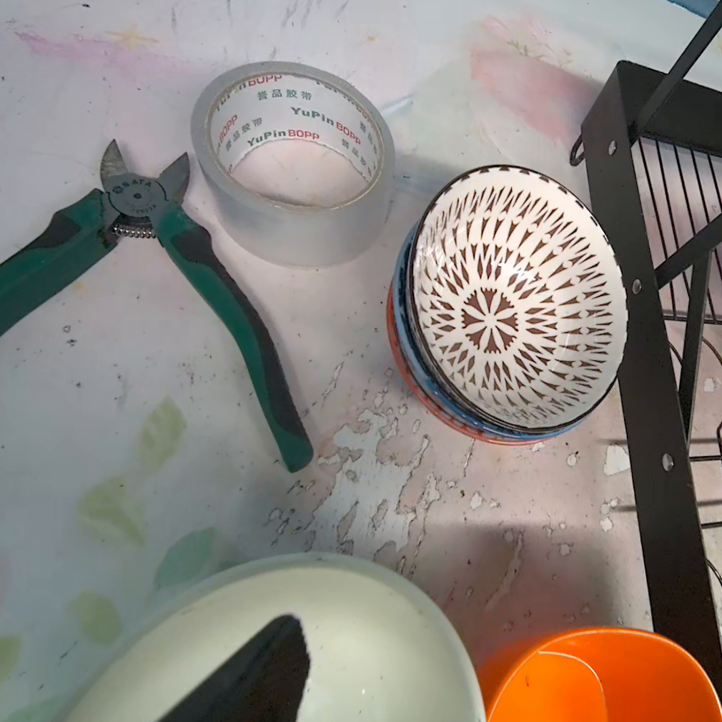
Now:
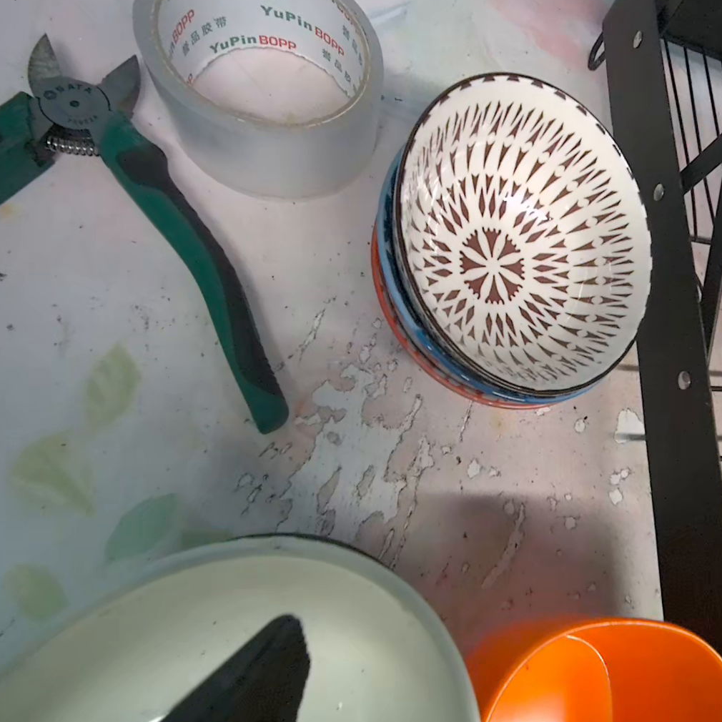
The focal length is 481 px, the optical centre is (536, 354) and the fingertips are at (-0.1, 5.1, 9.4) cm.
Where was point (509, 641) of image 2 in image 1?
[509, 652]
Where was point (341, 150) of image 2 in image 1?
[357, 223]
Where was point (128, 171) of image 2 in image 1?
[180, 250]
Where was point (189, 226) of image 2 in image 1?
[230, 295]
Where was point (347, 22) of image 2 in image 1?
[364, 119]
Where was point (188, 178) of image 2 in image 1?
[228, 252]
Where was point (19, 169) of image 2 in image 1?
[91, 251]
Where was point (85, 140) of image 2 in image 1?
[145, 225]
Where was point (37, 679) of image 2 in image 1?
[100, 692]
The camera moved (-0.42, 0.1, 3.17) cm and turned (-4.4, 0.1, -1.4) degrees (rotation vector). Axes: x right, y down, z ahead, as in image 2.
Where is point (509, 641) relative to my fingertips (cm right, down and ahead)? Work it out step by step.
Same point in image 1: (509, 652)
Lens distortion: small
With the camera's turn undone = (509, 652) rotated by (4.4, -0.1, 1.4) degrees = (503, 602)
Disparity in y = 602 - 641 = -39 px
Pixels from centre = 602 - 354 = 248 px
Depth = (focal length × move down - pixels from centre × move ahead) / disparity = (481 × 0.1 - 248 × 3.17) / (-39) = (48.1 - 786.16) / (-39) = -738.06 / (-39) = 18.9 cm
Right of the camera ≈ -1.0 cm
Down from the camera ≈ 10.5 cm
From the fingertips = (right, down, depth) - fingertips = (-1.0, 10.5, 18.9) - (-0.1, 5.1, 9.4) = (-0.9, 5.4, 9.5) cm
Between the fingers? no
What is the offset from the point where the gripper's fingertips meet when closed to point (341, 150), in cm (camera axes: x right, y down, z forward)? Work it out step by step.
Same point in image 1: (357, 223)
Lens distortion: small, but non-square pixels can throw off triangulation
Depth by eye ≈ 22.3 cm
Right of the camera ≈ -9.1 cm
Down from the camera ≈ -8.9 cm
From the fingertips = (right, down, depth) - fingertips = (-9.1, -8.9, 22.3) - (-0.1, 5.1, 9.4) = (-9.0, -14.0, 12.9) cm
Between the fingers? no
